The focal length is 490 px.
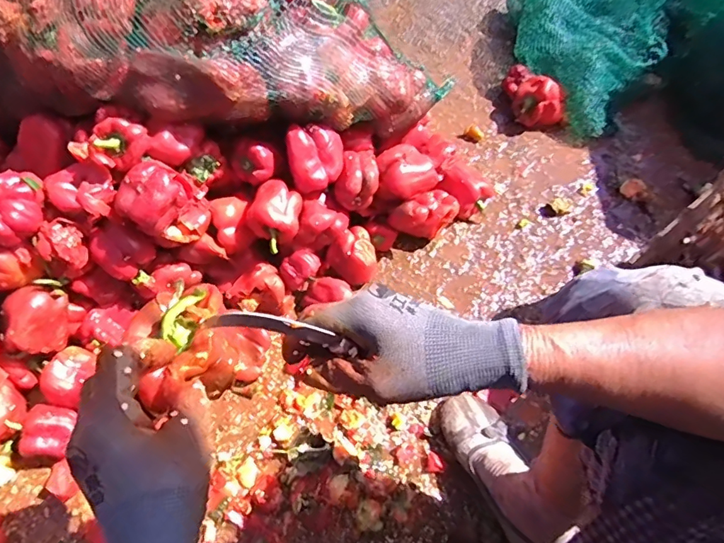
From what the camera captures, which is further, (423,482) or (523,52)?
(523,52)

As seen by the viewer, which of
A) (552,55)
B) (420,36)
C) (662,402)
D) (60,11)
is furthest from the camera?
(420,36)

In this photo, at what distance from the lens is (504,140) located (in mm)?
1019

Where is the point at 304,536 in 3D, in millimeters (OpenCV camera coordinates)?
(-81, 366, 678)

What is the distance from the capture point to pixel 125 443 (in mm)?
270

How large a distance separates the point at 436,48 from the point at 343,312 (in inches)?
38.80

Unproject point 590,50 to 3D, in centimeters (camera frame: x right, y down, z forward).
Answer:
(44.5, -43.5, 100.8)

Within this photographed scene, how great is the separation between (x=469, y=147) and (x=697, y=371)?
0.767 m

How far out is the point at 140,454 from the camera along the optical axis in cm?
27.2

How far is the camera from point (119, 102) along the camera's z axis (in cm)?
67.3

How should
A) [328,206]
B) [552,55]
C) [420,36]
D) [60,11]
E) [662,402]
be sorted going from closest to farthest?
[662,402], [60,11], [328,206], [552,55], [420,36]

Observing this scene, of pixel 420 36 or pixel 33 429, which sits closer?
pixel 33 429

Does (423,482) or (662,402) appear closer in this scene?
(662,402)

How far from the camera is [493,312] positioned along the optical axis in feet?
2.779

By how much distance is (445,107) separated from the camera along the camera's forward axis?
1038 mm

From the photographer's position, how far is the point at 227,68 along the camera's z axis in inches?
24.91

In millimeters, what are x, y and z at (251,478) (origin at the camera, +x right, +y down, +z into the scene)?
(-160, 298, 701)

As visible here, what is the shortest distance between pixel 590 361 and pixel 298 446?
1.672ft

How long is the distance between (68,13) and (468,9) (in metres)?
0.915

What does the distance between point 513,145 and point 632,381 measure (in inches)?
30.91

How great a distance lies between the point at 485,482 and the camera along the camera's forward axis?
675 millimetres

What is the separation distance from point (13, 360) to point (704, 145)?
1288 mm

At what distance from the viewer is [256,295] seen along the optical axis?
30.90 inches
